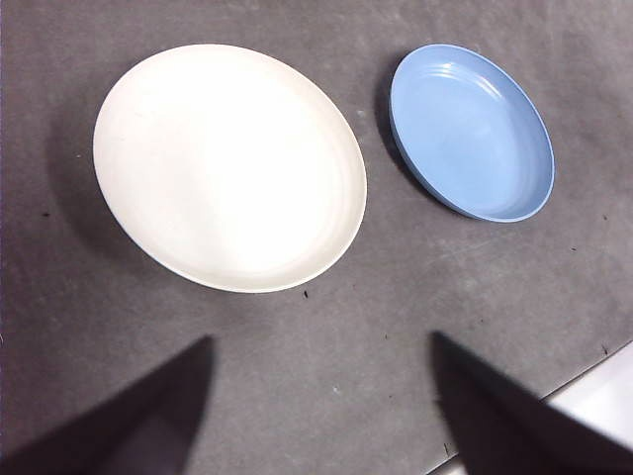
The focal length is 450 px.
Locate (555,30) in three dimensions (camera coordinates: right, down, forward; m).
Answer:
(0.322, -0.289, 0.627)

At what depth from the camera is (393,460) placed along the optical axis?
327 millimetres

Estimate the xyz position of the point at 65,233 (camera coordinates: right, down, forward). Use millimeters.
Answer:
(-166, -3, 291)

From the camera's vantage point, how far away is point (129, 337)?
0.285 metres

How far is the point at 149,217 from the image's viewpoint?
306 mm

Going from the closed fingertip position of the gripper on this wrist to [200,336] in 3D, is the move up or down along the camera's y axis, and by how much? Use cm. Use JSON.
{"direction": "down", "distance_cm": 3.7}

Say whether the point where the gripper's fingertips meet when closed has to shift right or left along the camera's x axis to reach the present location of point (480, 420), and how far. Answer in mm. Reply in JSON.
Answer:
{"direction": "right", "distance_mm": 30}

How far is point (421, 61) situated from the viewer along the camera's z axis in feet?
1.517

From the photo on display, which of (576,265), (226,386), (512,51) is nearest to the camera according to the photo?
(226,386)

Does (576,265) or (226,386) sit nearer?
(226,386)

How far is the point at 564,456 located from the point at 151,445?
0.238ft

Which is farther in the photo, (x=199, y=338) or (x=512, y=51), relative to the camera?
(x=512, y=51)

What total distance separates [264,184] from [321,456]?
204 millimetres

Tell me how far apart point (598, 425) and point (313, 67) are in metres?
0.426

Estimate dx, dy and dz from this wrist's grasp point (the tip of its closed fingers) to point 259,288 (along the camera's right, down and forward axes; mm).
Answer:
(-45, 5, 187)

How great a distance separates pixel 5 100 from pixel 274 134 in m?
0.189

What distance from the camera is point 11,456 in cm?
7.0

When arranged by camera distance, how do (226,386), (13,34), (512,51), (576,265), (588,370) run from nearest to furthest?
1. (226,386)
2. (13,34)
3. (588,370)
4. (576,265)
5. (512,51)

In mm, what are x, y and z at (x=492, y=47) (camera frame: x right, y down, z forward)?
(206, -233, 553)

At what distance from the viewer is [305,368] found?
0.324m

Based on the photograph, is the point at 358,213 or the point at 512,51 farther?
the point at 512,51

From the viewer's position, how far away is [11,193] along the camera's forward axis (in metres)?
0.286

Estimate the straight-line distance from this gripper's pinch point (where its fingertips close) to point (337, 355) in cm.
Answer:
22.3

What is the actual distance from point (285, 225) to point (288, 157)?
62mm

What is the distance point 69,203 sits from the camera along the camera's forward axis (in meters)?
0.298

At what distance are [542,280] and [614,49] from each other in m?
0.455

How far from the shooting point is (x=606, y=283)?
1.602 feet
